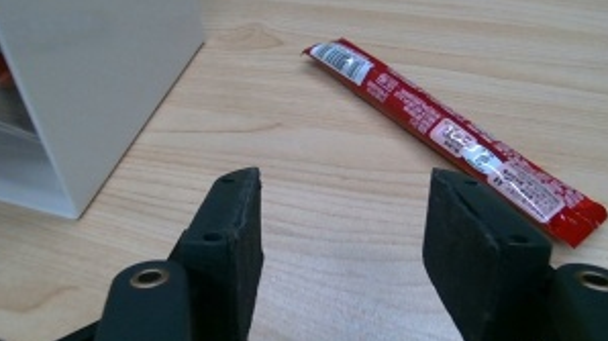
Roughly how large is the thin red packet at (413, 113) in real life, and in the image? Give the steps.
True size ≈ 14.5 cm
Endpoints: (312, 47), (592, 230)
Apparent size = √((592 - 312)² + (230 - 47)²) = 334 px
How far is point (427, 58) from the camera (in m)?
0.227
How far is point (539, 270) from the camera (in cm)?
7.3
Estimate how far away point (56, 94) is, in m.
0.154
